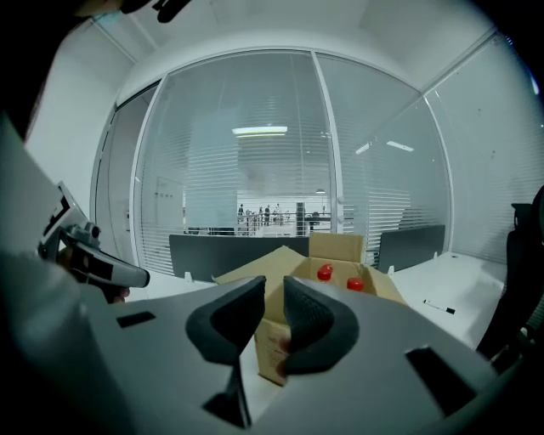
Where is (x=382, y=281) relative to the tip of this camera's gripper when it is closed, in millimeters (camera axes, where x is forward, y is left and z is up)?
(123, -268, -112)

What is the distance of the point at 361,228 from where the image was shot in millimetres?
587

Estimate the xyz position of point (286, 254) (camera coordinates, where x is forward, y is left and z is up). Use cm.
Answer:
(40.2, -4.1, -13.4)

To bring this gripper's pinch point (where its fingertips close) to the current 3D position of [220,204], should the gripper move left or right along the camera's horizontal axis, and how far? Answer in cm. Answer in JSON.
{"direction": "left", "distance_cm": 26.9}

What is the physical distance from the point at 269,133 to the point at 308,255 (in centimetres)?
63.4

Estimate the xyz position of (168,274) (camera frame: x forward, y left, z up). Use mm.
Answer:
(585, 617, -364)

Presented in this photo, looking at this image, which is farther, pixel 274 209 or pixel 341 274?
pixel 274 209

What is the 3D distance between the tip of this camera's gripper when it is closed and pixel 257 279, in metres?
0.01

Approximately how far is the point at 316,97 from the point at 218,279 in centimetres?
98.9

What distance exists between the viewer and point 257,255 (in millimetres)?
553

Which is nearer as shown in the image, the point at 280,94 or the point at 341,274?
the point at 341,274

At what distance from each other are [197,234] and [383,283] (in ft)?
2.62

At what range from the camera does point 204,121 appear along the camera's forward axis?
2.005 feet

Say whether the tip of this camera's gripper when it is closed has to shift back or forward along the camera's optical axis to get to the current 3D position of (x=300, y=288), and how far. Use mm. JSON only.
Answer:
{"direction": "back", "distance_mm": 25}

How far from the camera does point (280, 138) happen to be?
0.61 metres

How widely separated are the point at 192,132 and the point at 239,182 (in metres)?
0.45

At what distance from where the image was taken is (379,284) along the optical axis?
22.0 centimetres

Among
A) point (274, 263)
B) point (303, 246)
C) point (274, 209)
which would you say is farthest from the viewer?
point (274, 209)

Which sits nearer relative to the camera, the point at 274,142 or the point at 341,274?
the point at 341,274

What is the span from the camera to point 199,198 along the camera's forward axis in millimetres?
639

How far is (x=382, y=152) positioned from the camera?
585 mm

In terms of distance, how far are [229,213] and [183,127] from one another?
637 millimetres

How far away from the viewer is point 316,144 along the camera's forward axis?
600mm

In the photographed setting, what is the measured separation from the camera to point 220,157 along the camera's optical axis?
62.6cm

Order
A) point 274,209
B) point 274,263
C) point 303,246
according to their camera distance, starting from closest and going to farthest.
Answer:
point 274,263 < point 303,246 < point 274,209

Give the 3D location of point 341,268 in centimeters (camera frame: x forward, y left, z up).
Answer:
(36.0, -21.6, -17.7)

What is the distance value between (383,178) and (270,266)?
77.1 cm
